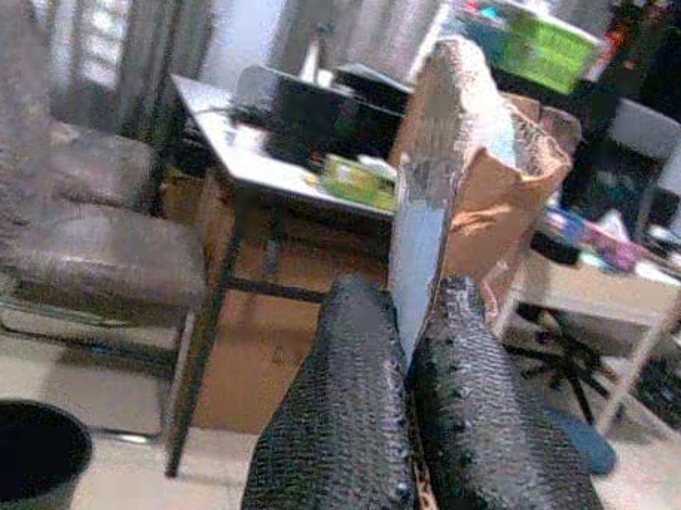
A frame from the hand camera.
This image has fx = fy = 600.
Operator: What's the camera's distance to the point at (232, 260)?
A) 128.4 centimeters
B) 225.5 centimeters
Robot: A
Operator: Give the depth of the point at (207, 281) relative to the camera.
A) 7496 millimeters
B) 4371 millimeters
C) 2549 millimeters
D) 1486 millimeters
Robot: D
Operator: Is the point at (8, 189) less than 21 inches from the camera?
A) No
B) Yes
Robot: A
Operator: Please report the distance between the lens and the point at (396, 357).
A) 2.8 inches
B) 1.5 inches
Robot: A
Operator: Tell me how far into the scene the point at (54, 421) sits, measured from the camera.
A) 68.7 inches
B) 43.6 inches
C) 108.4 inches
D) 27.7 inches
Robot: B
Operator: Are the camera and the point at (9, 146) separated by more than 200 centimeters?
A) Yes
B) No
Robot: B
